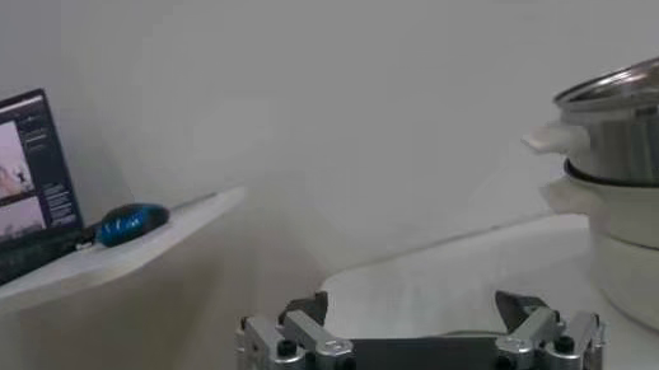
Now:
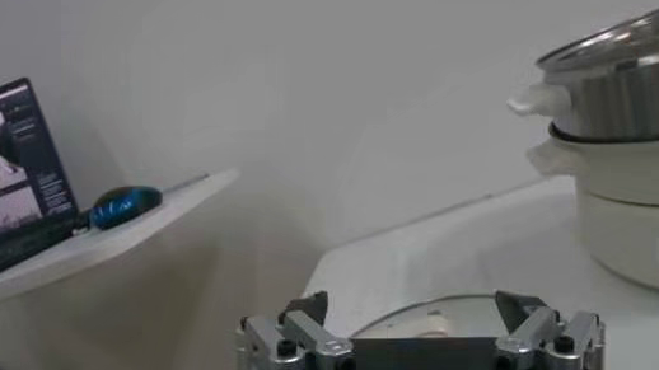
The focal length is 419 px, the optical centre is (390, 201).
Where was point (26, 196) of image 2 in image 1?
[31, 206]
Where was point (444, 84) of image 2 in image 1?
[456, 114]
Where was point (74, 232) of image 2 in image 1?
[78, 246]
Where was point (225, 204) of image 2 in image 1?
[230, 222]
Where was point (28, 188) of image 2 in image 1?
[34, 198]
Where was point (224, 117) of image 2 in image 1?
[235, 136]
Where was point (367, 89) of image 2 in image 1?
[379, 115]
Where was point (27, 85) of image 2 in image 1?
[42, 96]
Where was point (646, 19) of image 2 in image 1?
out of view
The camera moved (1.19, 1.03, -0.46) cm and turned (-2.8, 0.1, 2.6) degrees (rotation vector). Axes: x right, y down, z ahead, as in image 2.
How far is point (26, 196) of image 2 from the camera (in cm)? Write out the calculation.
In image 1: (31, 206)
Lens distortion: small
Without the rotation = (31, 206) rotated by (2.8, -0.1, -2.6) degrees = (30, 202)
Disparity in y = 202 - 196 = 6 px, too small to triangulate
Depth ≈ 68.7 cm
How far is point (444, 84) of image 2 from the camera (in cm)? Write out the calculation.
In image 1: (456, 114)
Lens distortion: small
Without the rotation = (456, 114) rotated by (2.8, -0.1, -2.6) degrees = (451, 89)
Disparity in x = 451 - 444 = 7 px, too small to triangulate
Depth ≈ 69.4 cm
